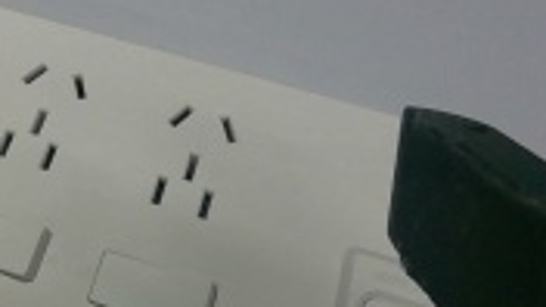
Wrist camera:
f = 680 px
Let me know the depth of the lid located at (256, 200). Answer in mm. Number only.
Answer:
not in view
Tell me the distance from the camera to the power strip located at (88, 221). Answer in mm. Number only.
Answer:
170
